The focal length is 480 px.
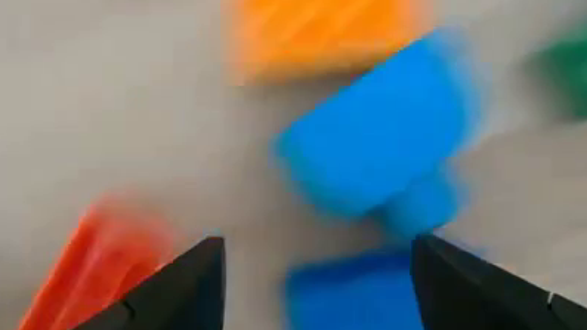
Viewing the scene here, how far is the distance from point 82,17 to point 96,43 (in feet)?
0.037

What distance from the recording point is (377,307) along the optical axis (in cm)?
15.6

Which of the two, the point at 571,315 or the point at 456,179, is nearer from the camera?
the point at 571,315

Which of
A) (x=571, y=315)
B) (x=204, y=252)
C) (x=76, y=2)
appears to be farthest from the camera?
(x=76, y=2)

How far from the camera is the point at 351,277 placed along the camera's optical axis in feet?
0.523

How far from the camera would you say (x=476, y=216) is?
190mm

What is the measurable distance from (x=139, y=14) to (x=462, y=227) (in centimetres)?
14.9

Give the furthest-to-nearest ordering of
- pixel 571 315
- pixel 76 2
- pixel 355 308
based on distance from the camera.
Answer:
pixel 76 2 > pixel 355 308 > pixel 571 315

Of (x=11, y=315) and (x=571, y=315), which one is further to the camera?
(x=11, y=315)

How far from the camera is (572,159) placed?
0.192 metres

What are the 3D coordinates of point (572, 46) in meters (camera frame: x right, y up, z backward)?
(0.104, 0.044, -0.182)

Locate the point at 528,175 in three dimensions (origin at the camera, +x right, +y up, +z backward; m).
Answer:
(0.092, -0.004, -0.191)

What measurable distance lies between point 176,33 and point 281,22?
0.040m

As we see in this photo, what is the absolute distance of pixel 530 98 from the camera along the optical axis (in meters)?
0.190

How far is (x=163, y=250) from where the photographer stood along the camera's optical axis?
0.587 ft

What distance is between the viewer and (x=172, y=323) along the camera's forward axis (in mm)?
67

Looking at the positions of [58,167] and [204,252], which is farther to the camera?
[58,167]

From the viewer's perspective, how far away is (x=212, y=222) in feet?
0.599

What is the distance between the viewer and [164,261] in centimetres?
17.7

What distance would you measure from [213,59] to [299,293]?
91 millimetres

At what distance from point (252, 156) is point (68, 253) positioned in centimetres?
7.5

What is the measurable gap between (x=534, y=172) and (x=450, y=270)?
124 millimetres

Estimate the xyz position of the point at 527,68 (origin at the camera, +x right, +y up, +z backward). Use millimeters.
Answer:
(90, 37, -190)
